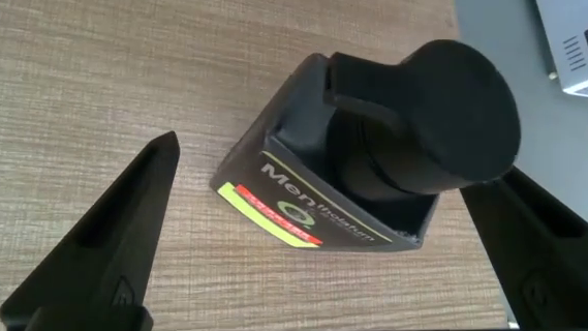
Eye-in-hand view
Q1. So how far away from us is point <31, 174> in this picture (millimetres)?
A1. 149 millimetres

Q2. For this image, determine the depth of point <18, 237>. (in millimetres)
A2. 142 millimetres

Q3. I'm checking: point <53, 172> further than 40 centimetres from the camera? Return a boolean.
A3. False

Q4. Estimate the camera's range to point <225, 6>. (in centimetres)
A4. 21.0 centimetres

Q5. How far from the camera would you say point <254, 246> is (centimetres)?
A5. 18.0 centimetres

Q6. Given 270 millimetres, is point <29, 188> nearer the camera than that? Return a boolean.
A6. True

